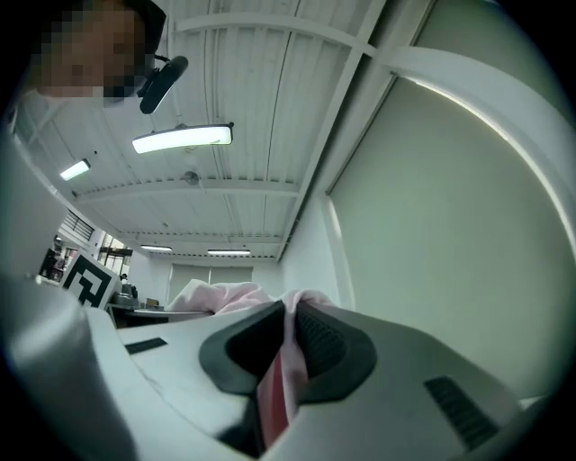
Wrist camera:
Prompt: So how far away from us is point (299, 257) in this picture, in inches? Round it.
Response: ~106in

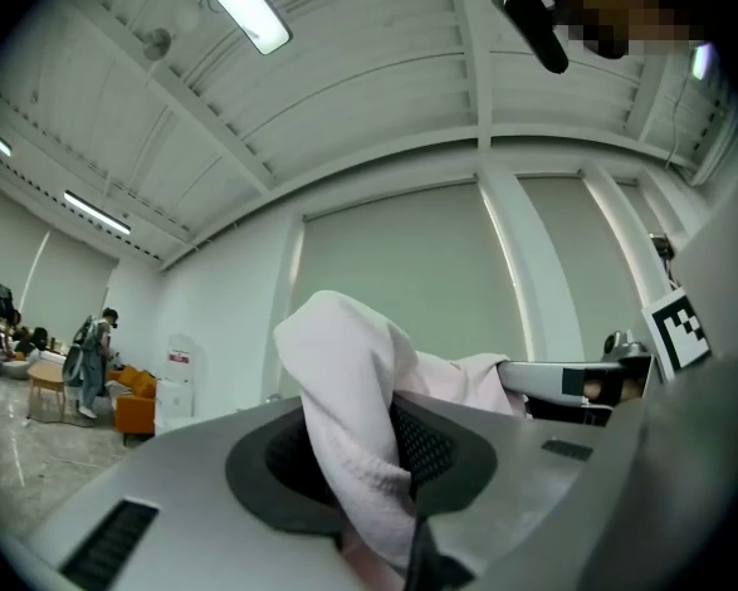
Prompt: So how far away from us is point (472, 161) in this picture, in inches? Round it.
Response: ~46in

